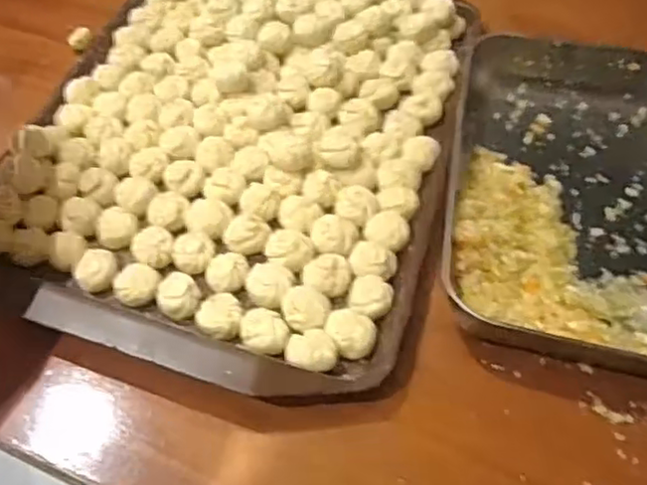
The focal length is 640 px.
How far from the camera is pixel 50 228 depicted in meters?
0.415

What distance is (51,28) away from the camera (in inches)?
21.37

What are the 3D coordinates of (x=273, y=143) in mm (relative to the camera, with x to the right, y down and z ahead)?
(-38, -72, 458)

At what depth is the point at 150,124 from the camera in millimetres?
459

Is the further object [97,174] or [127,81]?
[127,81]

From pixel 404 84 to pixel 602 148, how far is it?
151 millimetres

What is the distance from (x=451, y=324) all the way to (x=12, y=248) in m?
0.281

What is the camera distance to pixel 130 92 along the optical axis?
48.7cm

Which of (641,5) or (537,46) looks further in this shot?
(641,5)

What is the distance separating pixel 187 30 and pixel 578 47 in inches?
12.37

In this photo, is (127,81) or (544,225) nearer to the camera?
(544,225)

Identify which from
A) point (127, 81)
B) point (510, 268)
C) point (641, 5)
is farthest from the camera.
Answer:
point (641, 5)

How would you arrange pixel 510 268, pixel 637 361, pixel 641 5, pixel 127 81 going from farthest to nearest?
pixel 641 5
pixel 127 81
pixel 510 268
pixel 637 361

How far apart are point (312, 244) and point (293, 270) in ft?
0.071

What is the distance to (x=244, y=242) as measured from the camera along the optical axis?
410 millimetres

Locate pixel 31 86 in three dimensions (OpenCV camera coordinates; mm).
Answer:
(-243, -129, 497)

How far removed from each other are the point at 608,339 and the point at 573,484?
82mm

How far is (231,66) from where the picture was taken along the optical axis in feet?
1.655

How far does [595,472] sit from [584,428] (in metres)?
0.023

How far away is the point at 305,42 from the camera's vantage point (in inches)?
20.44

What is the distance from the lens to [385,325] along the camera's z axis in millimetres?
390

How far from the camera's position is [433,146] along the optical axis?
465mm

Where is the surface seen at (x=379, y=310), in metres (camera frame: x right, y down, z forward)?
(0.030, 0.039, 0.388)
